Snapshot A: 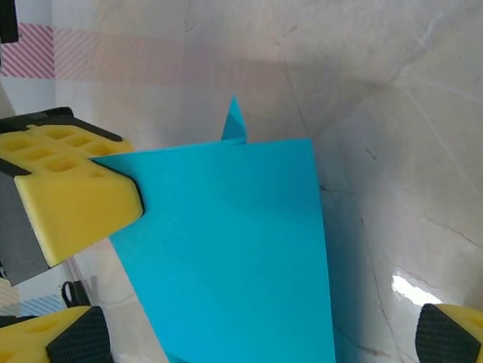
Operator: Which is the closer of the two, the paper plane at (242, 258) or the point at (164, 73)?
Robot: The paper plane at (242, 258)
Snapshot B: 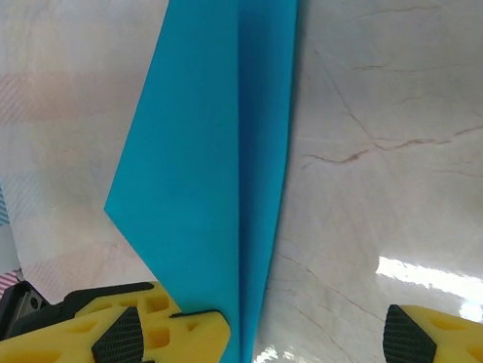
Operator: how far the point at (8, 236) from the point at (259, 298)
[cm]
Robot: 67.1 cm
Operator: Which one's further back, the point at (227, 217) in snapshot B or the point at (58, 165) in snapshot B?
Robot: The point at (58, 165) in snapshot B
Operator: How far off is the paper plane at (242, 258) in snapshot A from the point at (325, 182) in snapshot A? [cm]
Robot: 3.8 cm
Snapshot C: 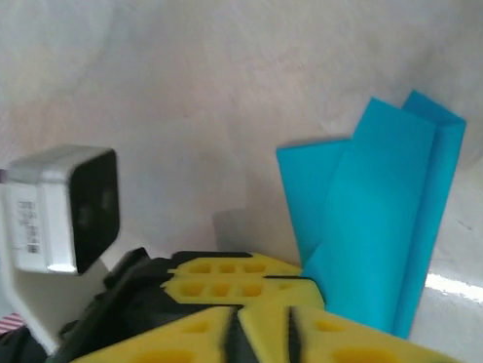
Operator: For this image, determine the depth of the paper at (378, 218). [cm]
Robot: 12.8 cm
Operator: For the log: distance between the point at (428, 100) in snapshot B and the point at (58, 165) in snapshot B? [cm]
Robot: 36.6 cm
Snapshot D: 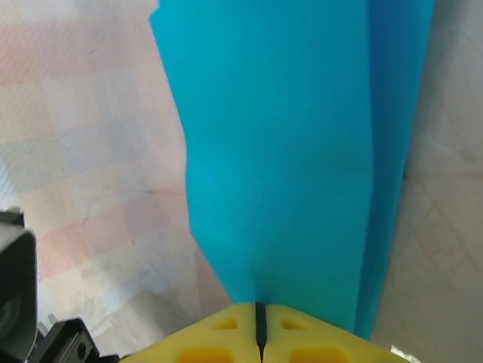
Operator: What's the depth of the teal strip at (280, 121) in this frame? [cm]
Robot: 7.6 cm
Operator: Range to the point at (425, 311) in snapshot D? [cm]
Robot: 7.4 cm
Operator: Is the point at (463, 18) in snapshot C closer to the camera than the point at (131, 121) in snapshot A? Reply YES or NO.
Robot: YES
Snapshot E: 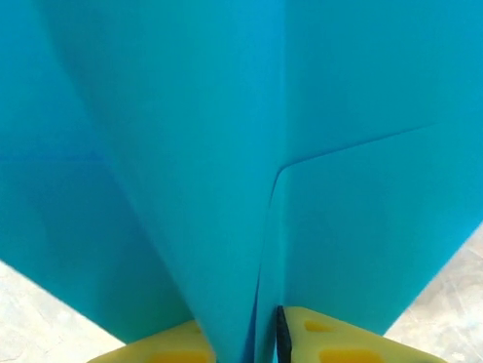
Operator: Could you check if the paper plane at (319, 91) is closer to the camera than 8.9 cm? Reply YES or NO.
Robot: YES
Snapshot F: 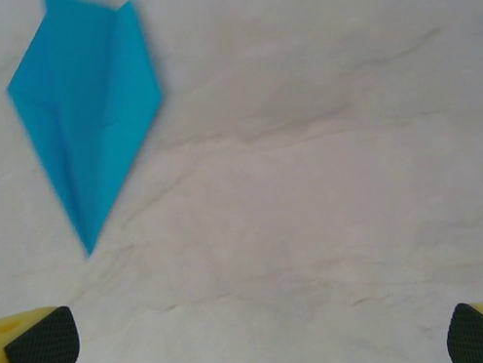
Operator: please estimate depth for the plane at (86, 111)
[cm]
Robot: 29.3 cm
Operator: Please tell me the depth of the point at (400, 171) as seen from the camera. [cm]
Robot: 28.5 cm
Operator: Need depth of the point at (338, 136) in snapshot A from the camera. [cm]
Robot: 12.2 cm
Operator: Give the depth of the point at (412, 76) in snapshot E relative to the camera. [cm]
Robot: 6.6 cm
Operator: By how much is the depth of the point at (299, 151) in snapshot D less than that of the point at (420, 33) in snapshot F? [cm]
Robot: 22.5 cm
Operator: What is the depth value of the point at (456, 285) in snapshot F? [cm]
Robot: 26.9 cm
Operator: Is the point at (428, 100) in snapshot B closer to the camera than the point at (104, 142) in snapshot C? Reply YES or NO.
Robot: YES
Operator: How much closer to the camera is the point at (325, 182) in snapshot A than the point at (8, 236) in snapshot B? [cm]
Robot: 57.2 cm
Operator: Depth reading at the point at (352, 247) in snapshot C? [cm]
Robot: 13.8 cm
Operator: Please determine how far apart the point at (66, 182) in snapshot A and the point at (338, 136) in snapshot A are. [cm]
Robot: 9.2 cm
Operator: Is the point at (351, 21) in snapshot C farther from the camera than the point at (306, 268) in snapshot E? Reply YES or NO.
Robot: YES
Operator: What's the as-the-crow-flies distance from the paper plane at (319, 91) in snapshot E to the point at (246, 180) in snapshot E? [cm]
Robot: 2.1 cm
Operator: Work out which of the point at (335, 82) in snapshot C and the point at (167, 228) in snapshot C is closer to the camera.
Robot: The point at (335, 82) in snapshot C
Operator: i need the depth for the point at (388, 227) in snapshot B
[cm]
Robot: 13.3 cm
